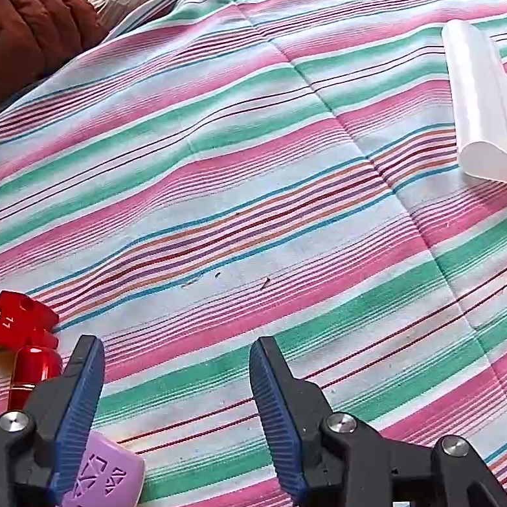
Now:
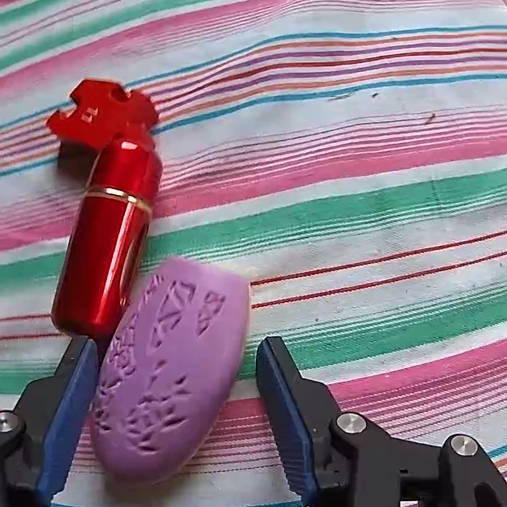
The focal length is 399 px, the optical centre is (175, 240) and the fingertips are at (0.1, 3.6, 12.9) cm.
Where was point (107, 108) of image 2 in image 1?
[19, 316]
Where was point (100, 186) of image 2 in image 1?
[19, 382]
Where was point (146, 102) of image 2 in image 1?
[46, 310]
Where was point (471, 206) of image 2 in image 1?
[302, 351]
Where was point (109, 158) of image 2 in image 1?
[23, 361]
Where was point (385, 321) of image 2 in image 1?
[233, 453]
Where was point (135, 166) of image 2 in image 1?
[41, 365]
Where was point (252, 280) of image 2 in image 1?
[131, 436]
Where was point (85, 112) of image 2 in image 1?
[5, 320]
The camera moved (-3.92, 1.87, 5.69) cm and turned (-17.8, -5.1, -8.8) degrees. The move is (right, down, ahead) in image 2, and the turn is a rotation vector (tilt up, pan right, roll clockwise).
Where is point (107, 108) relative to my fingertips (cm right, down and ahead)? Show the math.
Same point in image 1: (19, 316)
Lens distortion: too large to triangulate
Estimated depth ≈ 15.6 cm
Right of the camera ≈ -2.8 cm
Down from the camera ≈ -5.4 cm
From the fingertips = (right, down, depth) - fingertips = (-2.8, -5.4, 15.6) - (0.1, 3.6, 12.9) = (-2.9, -9.0, 2.7) cm
Would closing now pinch that exact spot? no
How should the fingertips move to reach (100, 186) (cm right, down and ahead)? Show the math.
Same point in image 1: (19, 382)
Lens distortion: too large to triangulate
Estimated depth ≈ 13.4 cm
Right of the camera = (x - centre x) × depth / focal length = (100 - 175) × 13.4 / 399 = -2.5 cm
Down from the camera = (y - centre y) × depth / focal length = (186 - 240) × 13.4 / 399 = -1.8 cm
From the fingertips = (right, down, depth) - fingertips = (-2.5, -1.8, 13.4) - (0.1, 3.6, 12.9) = (-2.6, -5.4, 0.5) cm
Would closing now pinch that exact spot? no
